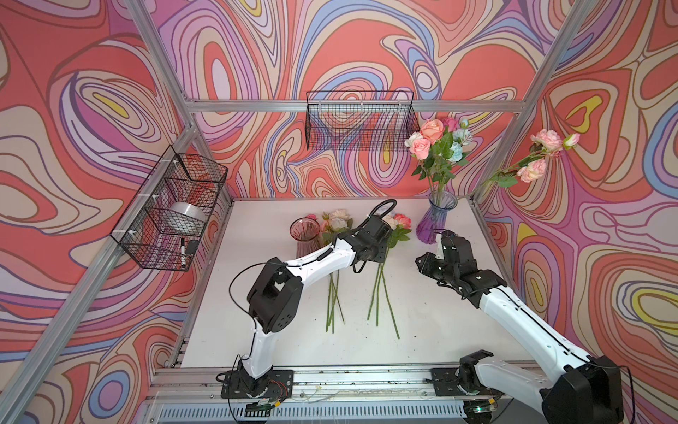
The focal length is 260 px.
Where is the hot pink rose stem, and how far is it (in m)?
(451, 124), 0.885 m
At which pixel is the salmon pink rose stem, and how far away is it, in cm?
(432, 130), 77.9 cm
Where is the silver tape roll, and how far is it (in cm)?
(182, 211), 74.7 cm
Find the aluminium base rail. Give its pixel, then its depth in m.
(400, 394), 0.738 m
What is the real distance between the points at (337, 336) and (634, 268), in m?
0.775
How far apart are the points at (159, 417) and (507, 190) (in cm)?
138.6
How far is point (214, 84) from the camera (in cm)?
87.3
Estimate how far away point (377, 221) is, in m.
0.702
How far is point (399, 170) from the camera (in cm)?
117.4
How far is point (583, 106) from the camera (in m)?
0.720
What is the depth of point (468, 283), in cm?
58.6
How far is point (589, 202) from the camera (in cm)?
70.8
